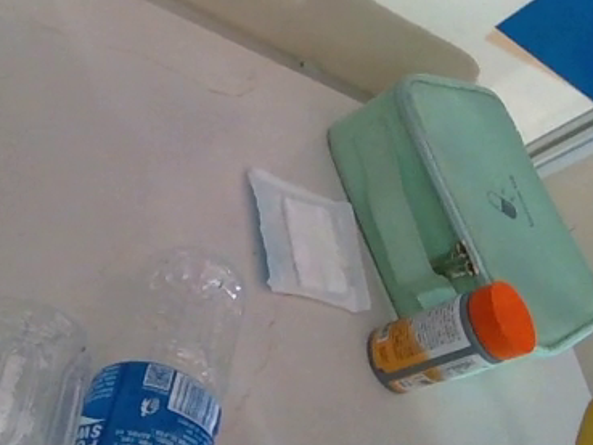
Q1. Assuming the lens faces north, is the white packet at pixel 309,232 west or east of the orange-capped jar?
A) west B) east
A1. A) west

Q2. An arrow drawn on the photo from the white packet at pixel 309,232 to the orange-capped jar points which way horizontally, left or right?
A) left B) right
A2. B) right

